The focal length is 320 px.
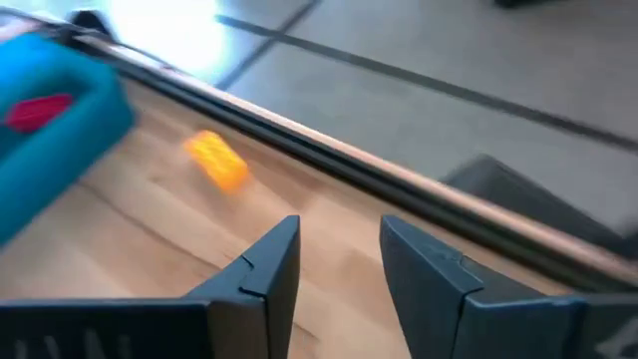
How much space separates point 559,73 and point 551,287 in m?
1.730

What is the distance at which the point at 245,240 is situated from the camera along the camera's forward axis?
28.9cm

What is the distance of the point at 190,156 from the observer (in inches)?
13.78

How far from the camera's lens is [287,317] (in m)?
0.079

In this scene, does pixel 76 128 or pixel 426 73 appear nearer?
pixel 76 128

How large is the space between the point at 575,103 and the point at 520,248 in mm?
1584

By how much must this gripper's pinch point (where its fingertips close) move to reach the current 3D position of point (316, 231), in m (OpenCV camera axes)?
(-0.011, 0.029, 0.178)

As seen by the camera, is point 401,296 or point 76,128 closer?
point 401,296

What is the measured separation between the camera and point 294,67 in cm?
176.8

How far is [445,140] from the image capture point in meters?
1.398

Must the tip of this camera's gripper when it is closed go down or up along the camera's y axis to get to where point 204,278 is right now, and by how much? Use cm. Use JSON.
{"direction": "down", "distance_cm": 6.7}

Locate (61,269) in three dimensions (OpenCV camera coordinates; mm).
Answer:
(-232, 84, 291)

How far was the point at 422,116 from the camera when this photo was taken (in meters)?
1.485

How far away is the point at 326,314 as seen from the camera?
24.9cm

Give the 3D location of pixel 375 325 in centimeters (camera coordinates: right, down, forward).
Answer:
(4.3, 11.0, 24.1)

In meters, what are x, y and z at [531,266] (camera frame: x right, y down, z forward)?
(0.165, 0.069, 0.248)

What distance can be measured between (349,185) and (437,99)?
54.43 inches

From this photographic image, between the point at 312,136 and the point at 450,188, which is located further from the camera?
the point at 312,136

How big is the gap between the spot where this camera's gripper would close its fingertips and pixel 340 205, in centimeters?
19.0

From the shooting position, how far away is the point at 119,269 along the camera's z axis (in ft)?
0.937

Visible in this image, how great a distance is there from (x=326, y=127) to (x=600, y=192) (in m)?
1.093

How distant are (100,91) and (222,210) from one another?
0.177 meters

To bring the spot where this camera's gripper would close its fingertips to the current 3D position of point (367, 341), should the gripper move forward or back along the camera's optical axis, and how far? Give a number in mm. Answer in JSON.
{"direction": "forward", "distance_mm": 126}

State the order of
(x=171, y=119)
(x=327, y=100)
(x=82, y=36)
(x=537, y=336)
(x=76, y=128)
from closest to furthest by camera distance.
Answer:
(x=537, y=336) → (x=76, y=128) → (x=171, y=119) → (x=82, y=36) → (x=327, y=100)

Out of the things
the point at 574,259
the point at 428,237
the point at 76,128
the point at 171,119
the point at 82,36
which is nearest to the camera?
the point at 428,237

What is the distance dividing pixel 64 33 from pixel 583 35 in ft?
7.164

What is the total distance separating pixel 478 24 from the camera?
180.5cm
